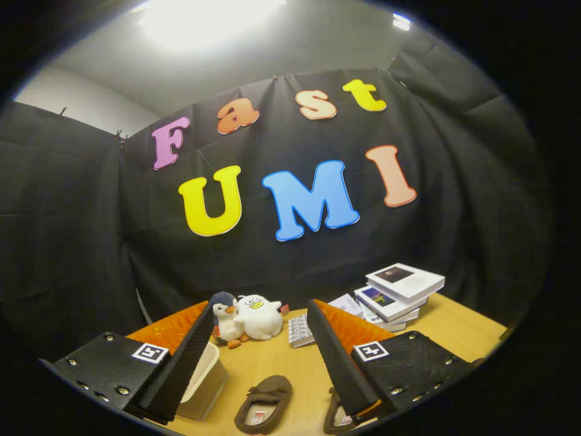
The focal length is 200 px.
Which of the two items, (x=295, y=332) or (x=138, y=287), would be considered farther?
(x=138, y=287)

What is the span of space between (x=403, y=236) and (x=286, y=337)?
0.66 metres

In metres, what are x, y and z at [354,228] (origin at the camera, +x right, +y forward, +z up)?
(0.266, 0.786, -0.047)

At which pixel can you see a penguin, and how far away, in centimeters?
(226,321), 56.0 centimeters

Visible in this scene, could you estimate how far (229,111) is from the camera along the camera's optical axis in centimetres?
86.5

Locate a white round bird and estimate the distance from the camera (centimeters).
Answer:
[259,316], 58.8 centimeters

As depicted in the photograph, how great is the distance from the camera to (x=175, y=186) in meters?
0.87

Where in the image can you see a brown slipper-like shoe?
(262,404)

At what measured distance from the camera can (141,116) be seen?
154.3 centimetres

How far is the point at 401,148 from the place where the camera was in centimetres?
76.8

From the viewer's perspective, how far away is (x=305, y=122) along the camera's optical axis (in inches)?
32.18

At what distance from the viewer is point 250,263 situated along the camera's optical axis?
0.82 meters

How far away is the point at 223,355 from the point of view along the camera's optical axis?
48.4 centimetres

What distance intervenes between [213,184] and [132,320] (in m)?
1.00

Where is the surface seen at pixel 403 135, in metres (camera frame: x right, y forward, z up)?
(0.559, 0.762, 0.447)

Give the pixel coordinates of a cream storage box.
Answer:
(205, 378)

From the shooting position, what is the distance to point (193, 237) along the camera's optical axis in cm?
84.8

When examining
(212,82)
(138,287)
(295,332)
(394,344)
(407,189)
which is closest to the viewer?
(394,344)

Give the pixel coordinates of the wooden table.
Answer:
[449, 330]

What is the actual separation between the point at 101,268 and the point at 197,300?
1.864 ft

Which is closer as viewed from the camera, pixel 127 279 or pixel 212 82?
pixel 127 279

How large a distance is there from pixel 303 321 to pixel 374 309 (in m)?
0.25
